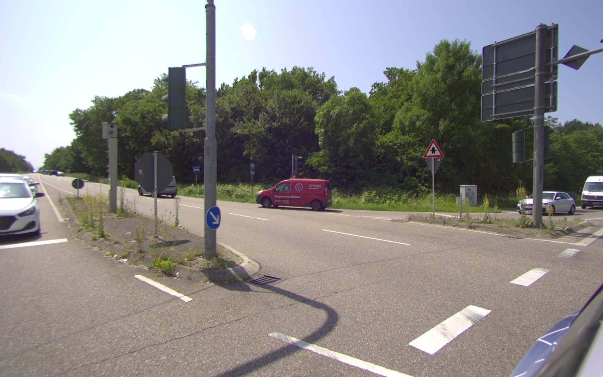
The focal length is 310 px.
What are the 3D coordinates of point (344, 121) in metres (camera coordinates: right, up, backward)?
(3.86, 4.97, -25.33)

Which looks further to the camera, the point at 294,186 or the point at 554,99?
the point at 294,186

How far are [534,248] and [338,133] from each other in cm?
1948

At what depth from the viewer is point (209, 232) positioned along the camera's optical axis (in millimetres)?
8993

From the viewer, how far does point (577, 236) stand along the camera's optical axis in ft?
31.3

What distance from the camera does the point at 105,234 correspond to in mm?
7403

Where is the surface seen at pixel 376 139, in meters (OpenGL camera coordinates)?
(7.46, 4.19, -29.52)

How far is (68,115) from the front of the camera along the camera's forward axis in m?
59.2

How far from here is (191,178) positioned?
36.2 m

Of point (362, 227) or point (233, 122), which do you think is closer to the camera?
point (362, 227)

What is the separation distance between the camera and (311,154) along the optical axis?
28747 millimetres

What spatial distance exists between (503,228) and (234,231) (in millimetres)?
8780

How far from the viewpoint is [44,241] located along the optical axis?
24.6ft

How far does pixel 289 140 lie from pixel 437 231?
26.6m

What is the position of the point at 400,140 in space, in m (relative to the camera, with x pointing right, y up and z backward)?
(9.05, 3.77, -27.29)

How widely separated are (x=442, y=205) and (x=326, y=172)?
9500mm

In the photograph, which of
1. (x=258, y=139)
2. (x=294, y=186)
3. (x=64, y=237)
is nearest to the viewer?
(x=64, y=237)

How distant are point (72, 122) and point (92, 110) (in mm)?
4591

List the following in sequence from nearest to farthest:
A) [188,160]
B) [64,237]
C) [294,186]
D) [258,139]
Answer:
[64,237] → [294,186] → [258,139] → [188,160]

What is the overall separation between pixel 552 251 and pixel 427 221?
5486 mm

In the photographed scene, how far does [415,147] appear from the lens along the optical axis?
1067 inches

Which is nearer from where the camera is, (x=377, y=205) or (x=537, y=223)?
(x=537, y=223)

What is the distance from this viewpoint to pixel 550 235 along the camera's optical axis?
30.6 feet
